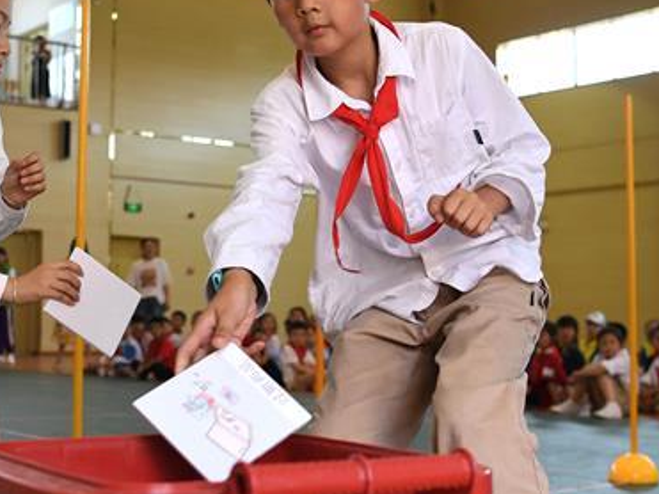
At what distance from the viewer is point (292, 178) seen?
5.43 feet

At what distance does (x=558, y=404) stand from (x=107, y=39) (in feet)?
26.9

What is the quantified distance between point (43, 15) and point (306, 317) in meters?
6.36

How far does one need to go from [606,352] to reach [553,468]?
3.36 metres

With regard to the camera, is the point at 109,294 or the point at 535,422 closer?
the point at 109,294

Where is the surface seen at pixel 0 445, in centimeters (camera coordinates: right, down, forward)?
(-34, 21, 117)

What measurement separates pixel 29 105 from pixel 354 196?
13.4 meters

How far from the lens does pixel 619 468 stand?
4696 millimetres

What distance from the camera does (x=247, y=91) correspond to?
15771mm

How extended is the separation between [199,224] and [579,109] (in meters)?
5.24

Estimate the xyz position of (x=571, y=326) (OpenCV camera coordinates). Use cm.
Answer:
(195, 64, 906)

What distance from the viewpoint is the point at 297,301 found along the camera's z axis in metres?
15.7

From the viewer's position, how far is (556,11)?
1500 cm

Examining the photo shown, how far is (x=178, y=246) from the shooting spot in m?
15.1

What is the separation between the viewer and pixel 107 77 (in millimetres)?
14485

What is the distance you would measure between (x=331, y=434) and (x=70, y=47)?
47.2 ft

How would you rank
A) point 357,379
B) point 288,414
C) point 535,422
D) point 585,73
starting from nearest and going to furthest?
point 288,414, point 357,379, point 535,422, point 585,73

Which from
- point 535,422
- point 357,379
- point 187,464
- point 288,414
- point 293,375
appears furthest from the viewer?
point 293,375

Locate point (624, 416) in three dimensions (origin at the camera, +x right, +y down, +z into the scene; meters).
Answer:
(2.17, 1.25, 8.22)

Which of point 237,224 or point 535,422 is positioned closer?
point 237,224

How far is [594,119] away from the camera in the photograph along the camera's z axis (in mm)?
14472

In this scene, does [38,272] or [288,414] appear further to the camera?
[38,272]

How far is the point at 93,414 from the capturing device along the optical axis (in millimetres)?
7083
